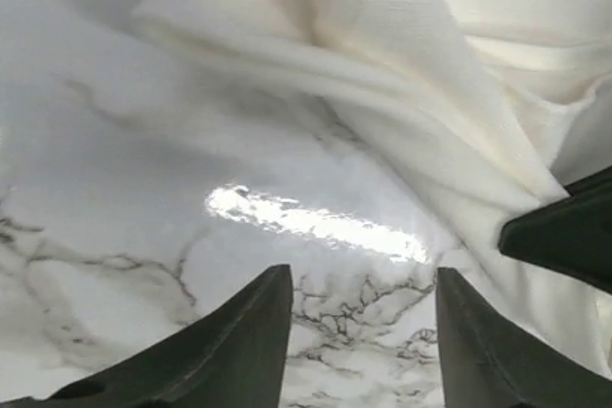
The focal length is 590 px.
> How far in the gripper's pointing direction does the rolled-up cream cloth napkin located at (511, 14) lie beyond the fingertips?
0.093 m in the pointing direction.
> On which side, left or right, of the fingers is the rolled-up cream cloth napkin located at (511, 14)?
My answer: right.
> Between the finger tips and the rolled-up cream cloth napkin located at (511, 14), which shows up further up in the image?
In the image, the rolled-up cream cloth napkin located at (511, 14) appears further up.
